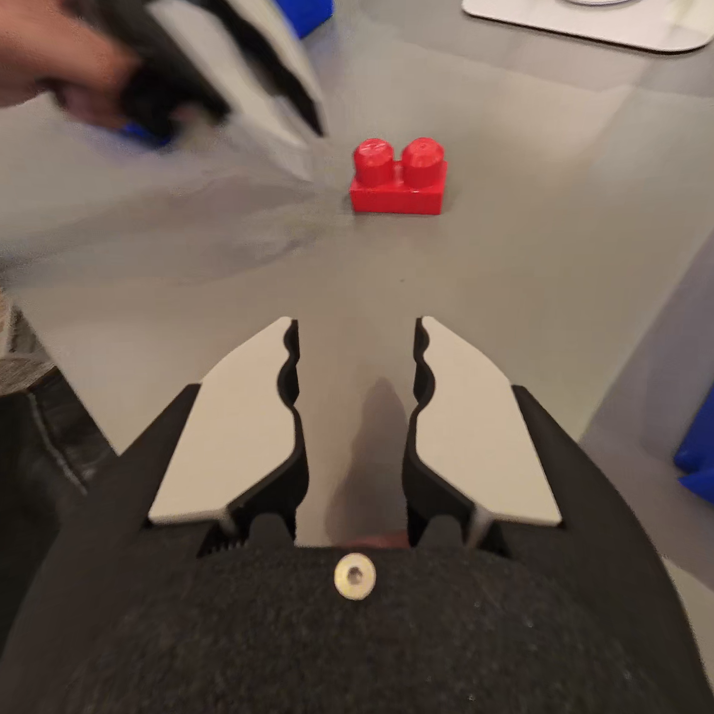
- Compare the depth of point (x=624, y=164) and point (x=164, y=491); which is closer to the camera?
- point (x=164, y=491)
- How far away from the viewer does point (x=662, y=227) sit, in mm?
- roughly 198mm
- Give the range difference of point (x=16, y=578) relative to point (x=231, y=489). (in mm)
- roughly 129mm
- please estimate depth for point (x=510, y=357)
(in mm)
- roughly 180mm
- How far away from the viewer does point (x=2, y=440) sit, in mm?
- roughly 263mm
